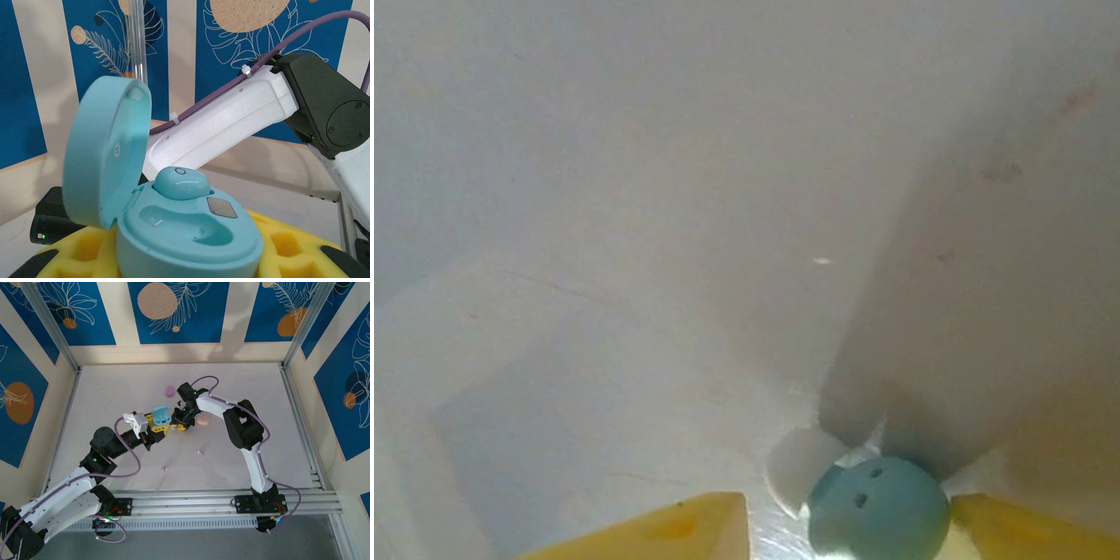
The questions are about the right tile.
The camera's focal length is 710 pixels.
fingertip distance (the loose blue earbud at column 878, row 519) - 0.4 in
